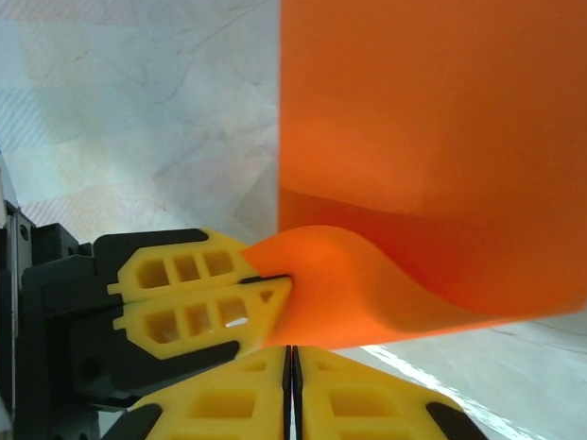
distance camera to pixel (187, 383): 6.9 cm.
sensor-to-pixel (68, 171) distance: 31.5 cm.
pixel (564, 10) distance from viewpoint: 7.2 cm.
